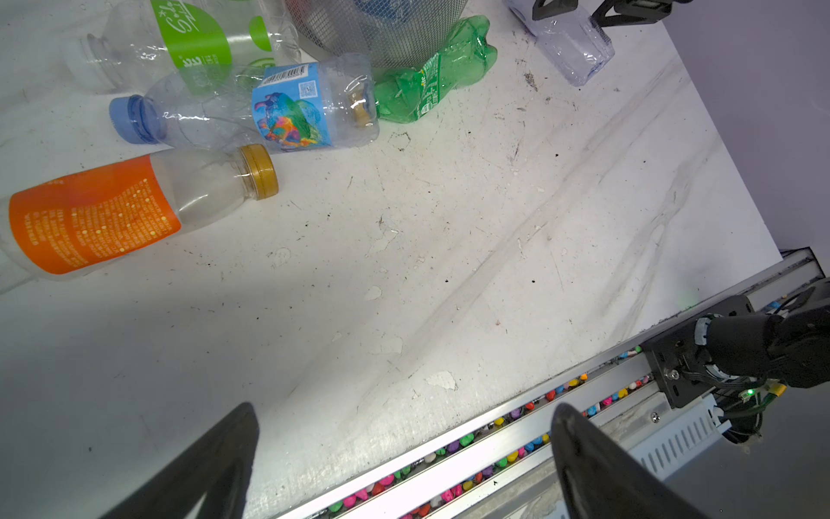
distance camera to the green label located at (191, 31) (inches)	8.5
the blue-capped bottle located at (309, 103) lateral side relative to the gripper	left
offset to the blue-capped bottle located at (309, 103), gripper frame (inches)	left 2.6; up 3.3; forward 6.5
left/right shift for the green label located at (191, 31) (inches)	left 6.2
